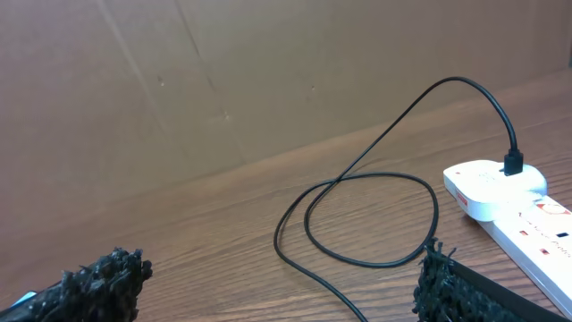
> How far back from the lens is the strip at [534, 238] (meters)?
0.248
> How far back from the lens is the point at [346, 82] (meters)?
0.584
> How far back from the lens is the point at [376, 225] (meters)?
0.363
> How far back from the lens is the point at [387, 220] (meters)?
0.364
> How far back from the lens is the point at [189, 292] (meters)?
0.374
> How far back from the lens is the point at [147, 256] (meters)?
0.482
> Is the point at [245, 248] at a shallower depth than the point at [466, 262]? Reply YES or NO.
NO
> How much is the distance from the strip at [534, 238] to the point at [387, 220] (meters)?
0.145
